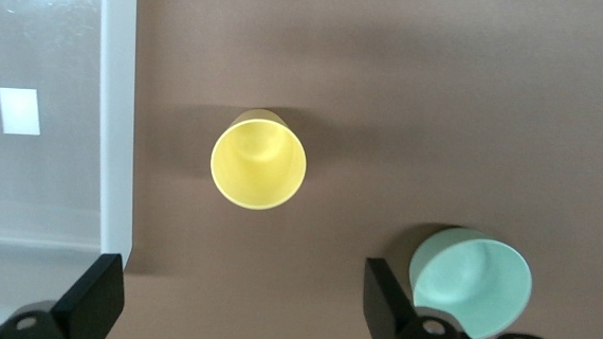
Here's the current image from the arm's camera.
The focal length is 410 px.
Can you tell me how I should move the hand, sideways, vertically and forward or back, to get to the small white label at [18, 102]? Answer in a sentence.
I'd say 235 mm left, 64 mm up and 238 mm forward.
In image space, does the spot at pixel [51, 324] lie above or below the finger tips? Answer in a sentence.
The spot at pixel [51, 324] appears below the finger tips in the picture.
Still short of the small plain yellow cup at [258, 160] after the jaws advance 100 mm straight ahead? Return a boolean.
true
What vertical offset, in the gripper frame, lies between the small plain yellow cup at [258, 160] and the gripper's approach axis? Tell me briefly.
5 mm up.
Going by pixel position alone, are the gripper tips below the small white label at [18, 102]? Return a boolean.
True.
